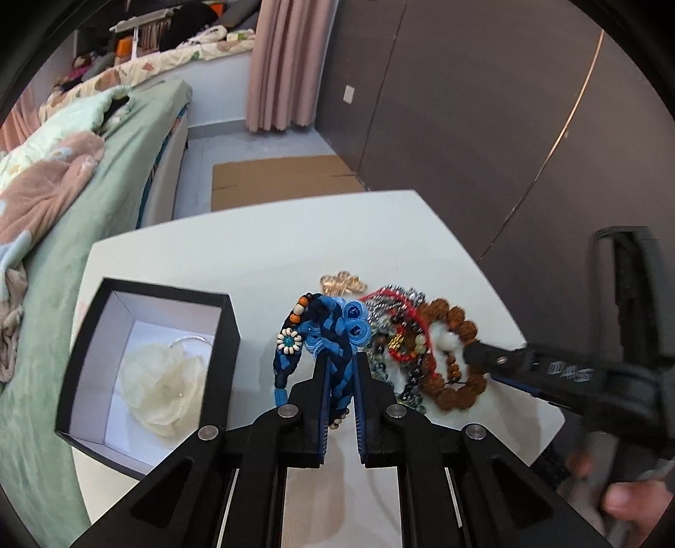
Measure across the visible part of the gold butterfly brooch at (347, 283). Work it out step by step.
True span ≈ 4.2 cm
Edges: (319, 282), (367, 285)
Span in pixels = √((367 - 319)² + (285 - 282)²) = 48 px
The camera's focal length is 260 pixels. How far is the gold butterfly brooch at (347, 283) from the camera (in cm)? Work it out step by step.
Depth = focal length × true span / span in pixels = 260 × 4.2 / 48 = 22.8 cm
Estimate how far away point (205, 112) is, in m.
1.125
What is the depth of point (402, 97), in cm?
71.7
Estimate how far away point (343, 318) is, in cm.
11.9
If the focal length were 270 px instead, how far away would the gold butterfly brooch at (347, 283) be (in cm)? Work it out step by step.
Depth = focal length × true span / span in pixels = 270 × 4.2 / 48 = 23.6 cm
